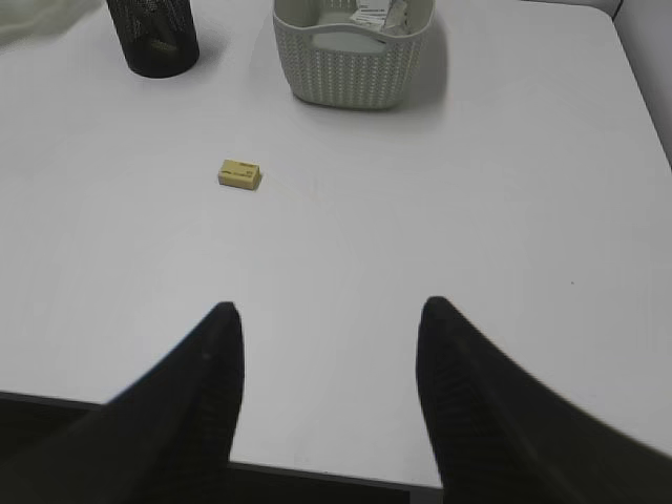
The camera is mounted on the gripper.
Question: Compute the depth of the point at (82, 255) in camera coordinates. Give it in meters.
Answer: Close to 0.401 m.

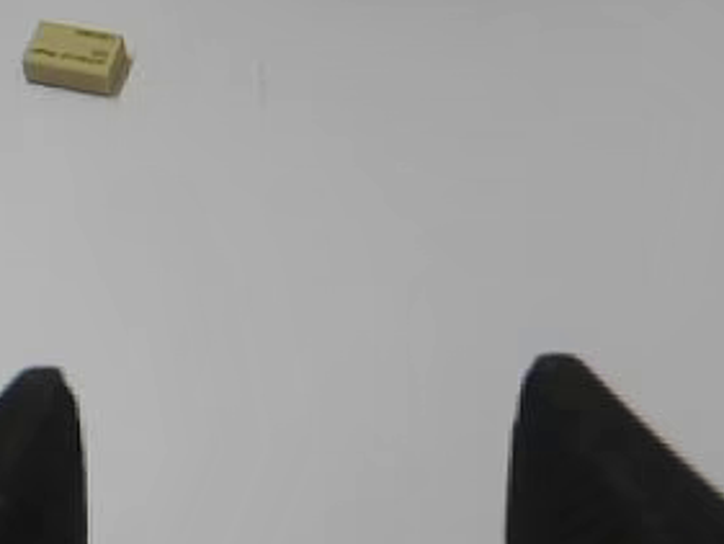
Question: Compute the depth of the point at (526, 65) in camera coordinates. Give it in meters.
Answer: Close to 0.456 m.

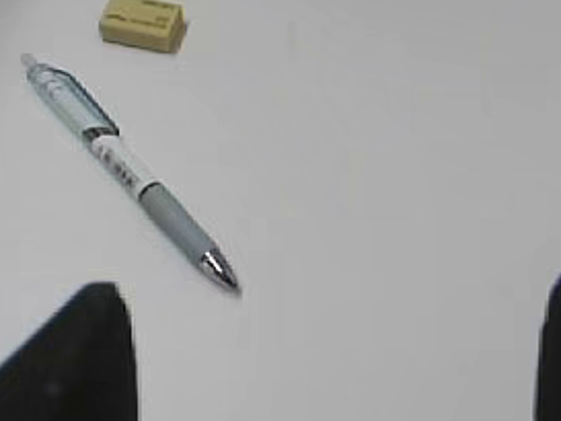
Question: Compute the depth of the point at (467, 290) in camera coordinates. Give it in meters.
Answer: Close to 0.376 m.

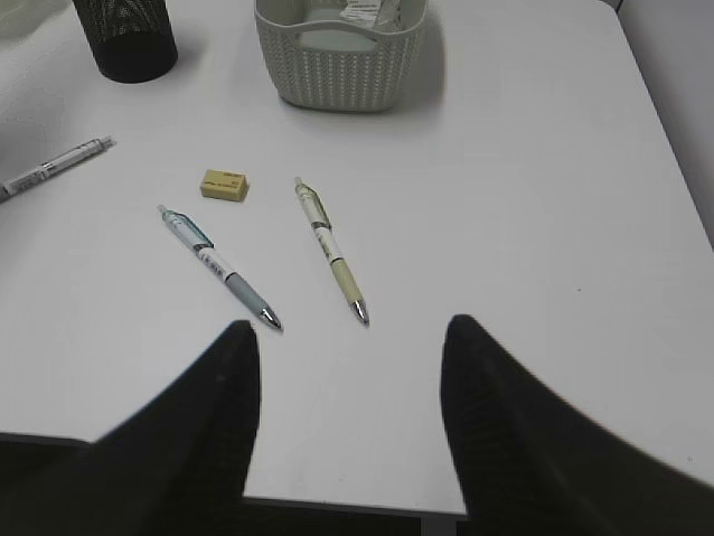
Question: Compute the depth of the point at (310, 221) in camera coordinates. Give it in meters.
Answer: Close to 0.429 m.

